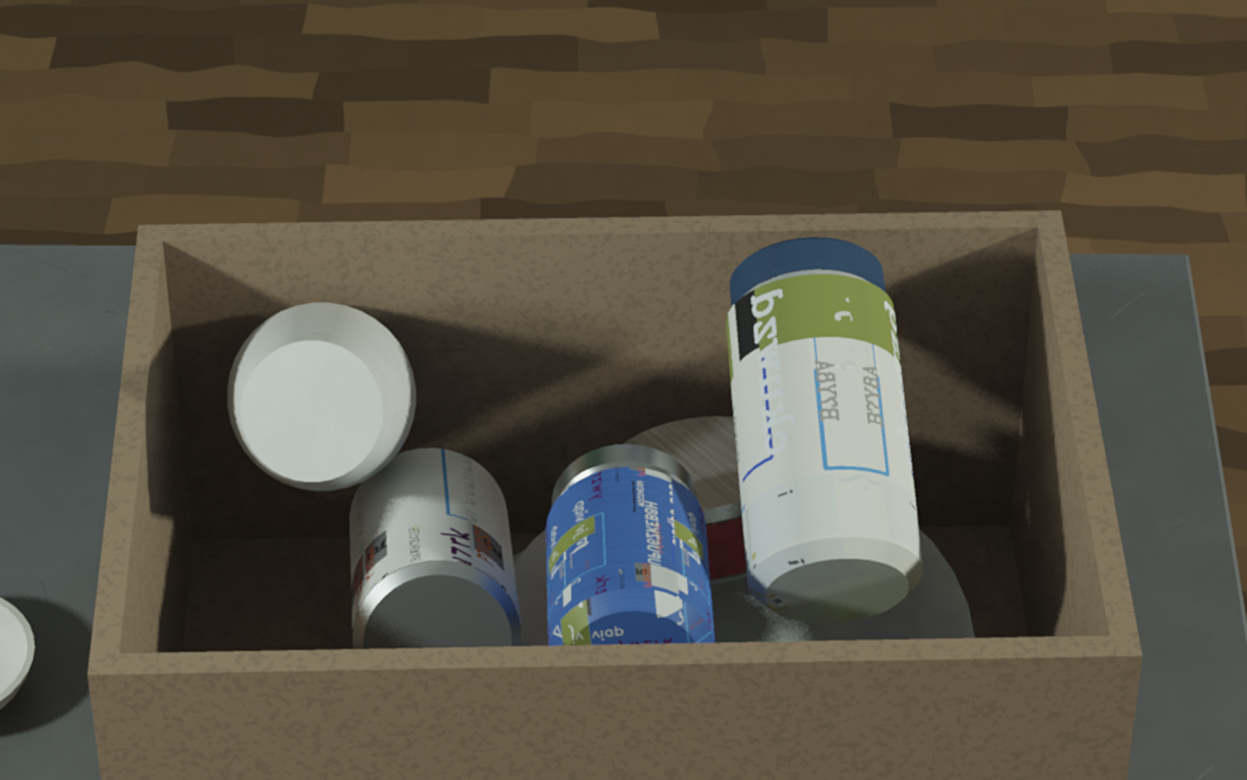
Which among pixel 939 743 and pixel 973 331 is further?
pixel 973 331

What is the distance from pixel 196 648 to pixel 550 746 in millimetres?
267

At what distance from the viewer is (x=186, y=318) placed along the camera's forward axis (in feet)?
5.191

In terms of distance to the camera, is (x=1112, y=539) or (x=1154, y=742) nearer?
(x=1112, y=539)

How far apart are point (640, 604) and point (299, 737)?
13.6 centimetres

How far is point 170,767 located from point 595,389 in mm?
299

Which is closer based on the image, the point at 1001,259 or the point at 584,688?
the point at 584,688

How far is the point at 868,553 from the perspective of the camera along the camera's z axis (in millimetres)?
1440

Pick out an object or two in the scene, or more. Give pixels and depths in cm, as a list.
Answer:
- cup (321, 396): 146.5 cm
- can (432, 556): 147.8 cm

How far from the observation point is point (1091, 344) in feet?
5.815

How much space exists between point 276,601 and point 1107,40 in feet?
6.572

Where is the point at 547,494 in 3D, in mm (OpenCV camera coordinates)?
(-33, 45, 1652)

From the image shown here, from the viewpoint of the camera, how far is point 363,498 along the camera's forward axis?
1.564 metres

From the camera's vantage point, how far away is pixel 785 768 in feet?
4.618

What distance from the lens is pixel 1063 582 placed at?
1.504 meters

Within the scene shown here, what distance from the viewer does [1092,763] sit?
141.0 cm

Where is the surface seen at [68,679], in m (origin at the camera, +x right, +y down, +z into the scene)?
(-0.234, 0.122, 1.607)

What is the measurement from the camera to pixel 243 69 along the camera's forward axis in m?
3.468
